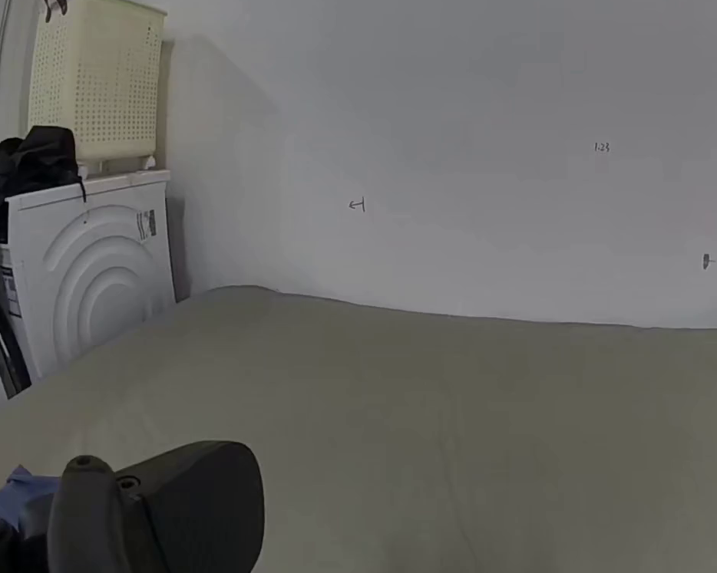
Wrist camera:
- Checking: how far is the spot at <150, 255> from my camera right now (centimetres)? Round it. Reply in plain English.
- The camera is separated from the spot at <150, 255> by 123 centimetres.
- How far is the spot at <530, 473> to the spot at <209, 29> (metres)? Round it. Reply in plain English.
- Between the spot at <530, 473> and the spot at <209, 29>, the distance is 1.45 metres.
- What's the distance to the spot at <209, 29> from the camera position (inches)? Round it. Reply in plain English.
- The spot at <209, 29> appears at a camera distance of 48 inches.
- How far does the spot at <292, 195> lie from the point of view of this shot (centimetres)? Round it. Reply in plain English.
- In this image, the depth of the spot at <292, 195> is roughly 125 centimetres.
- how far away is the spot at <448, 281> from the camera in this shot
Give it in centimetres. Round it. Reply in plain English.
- The spot at <448, 281> appears at a camera distance of 116 centimetres.
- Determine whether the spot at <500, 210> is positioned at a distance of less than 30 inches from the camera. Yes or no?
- no
